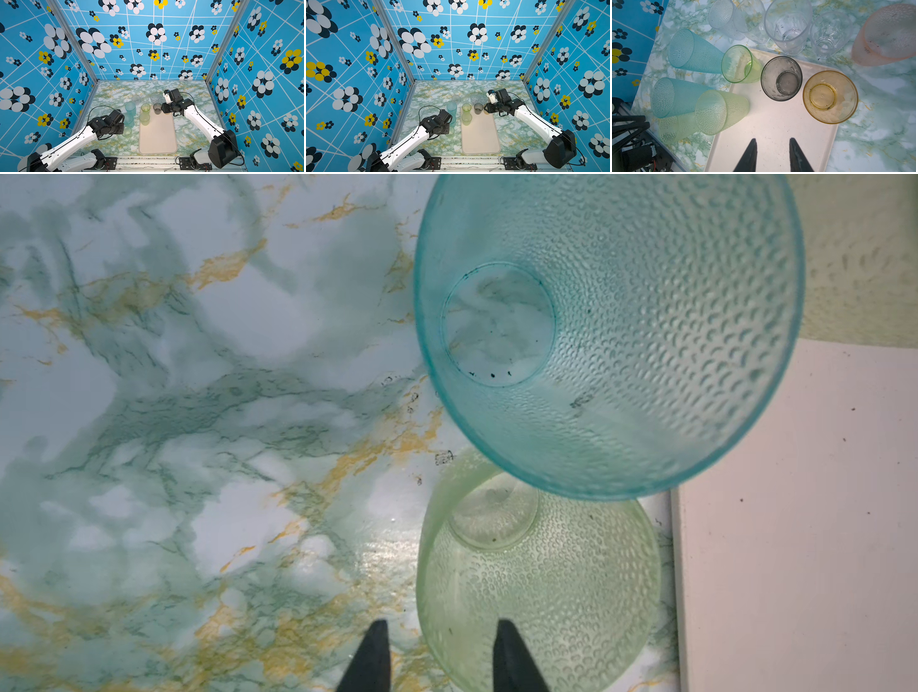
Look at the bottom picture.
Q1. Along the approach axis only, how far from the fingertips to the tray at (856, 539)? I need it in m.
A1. 0.099

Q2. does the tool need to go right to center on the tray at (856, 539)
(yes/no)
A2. yes

